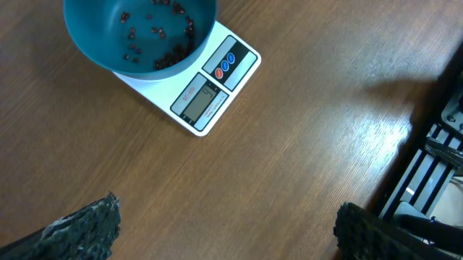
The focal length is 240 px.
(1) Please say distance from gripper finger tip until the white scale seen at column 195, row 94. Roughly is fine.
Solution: 254 millimeters
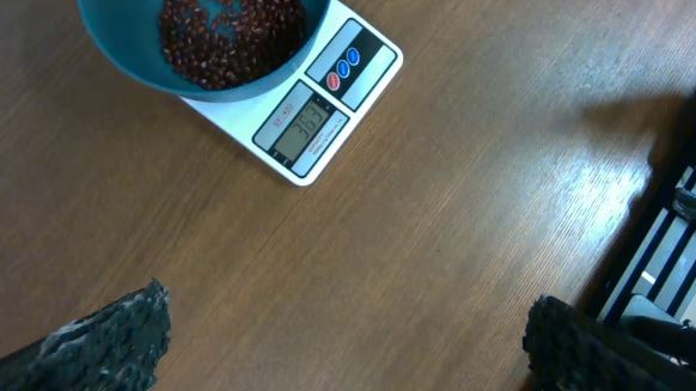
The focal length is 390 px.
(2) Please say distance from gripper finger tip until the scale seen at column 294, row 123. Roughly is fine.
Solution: 252 millimeters
